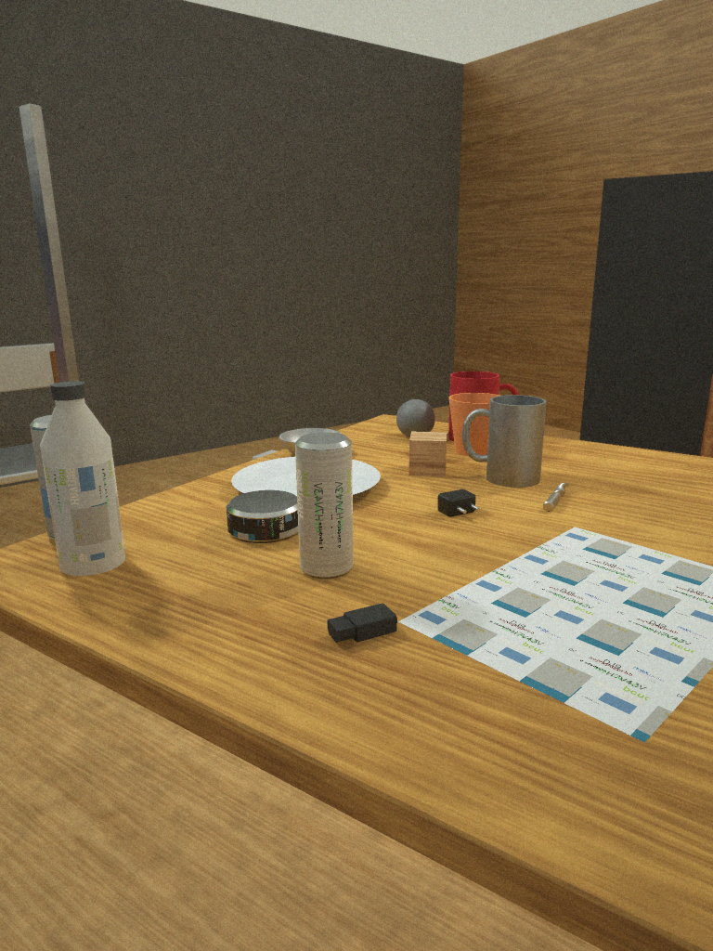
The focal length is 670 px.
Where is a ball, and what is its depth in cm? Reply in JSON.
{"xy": [415, 417], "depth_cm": 111.0}
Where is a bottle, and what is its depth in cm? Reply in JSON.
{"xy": [81, 486], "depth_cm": 62.9}
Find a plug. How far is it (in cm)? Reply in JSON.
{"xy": [457, 502], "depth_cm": 79.0}
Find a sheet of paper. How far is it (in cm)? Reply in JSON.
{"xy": [588, 626], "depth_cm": 55.3}
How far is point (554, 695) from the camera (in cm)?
46.6
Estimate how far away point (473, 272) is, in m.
5.125
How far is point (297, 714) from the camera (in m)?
0.450
